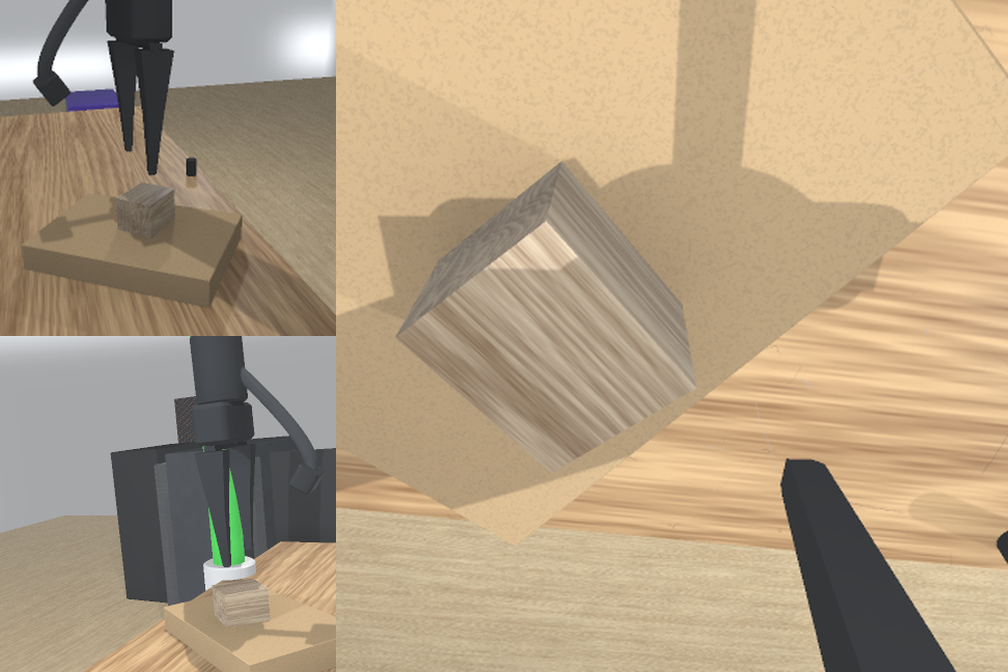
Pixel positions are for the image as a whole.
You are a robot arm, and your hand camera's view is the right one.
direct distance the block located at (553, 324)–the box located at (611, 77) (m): 0.059
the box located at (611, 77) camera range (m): 0.141
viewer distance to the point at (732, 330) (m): 0.181
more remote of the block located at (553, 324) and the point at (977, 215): point at (977, 215)
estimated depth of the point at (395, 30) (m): 0.131
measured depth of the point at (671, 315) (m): 0.159
